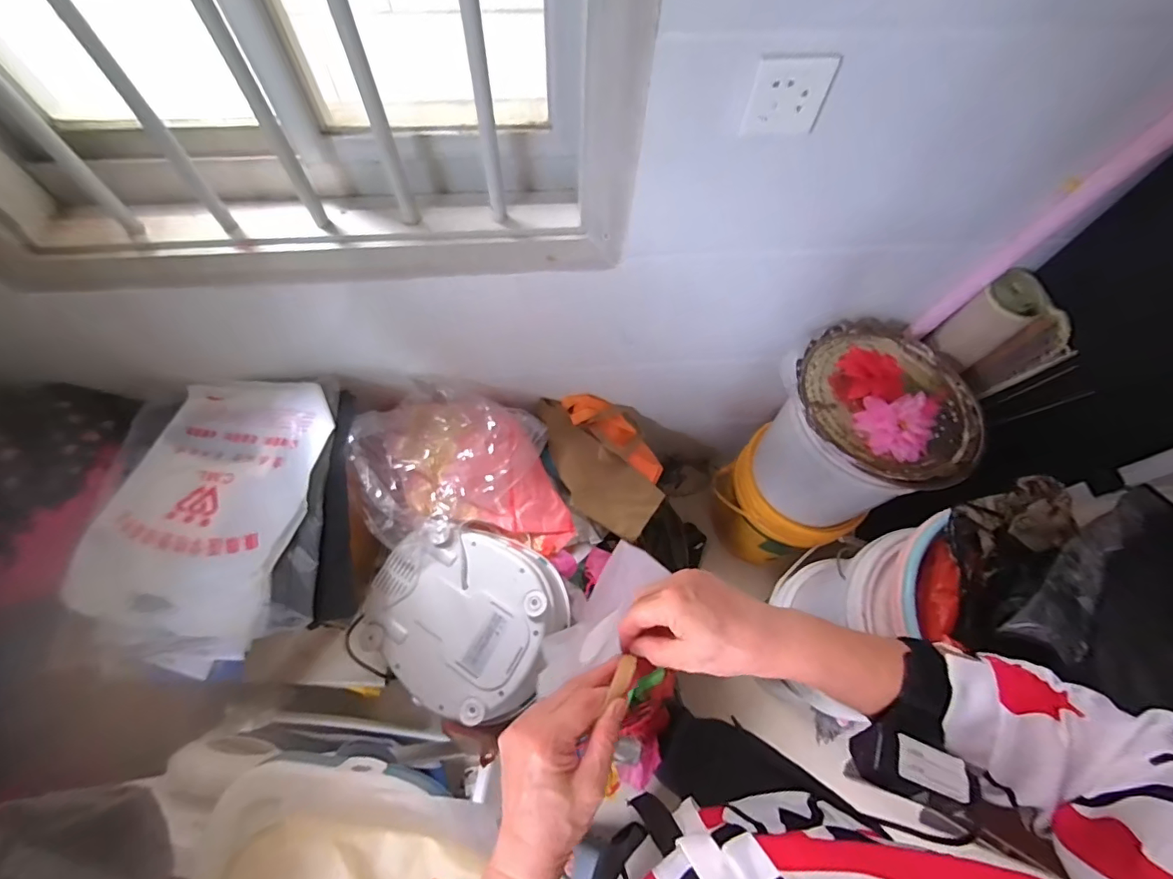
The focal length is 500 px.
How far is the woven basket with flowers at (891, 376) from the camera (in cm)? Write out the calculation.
Opposite edges: (809, 341), (975, 466)
Real size: about 36.2 cm
Size in pixels = sqrt((975 - 809)^2 + (466 - 341)^2) = 208 px
Distance from the camera = focal length * real size / size in pixels = 500 * 36.2 / 208 = 87.0 cm
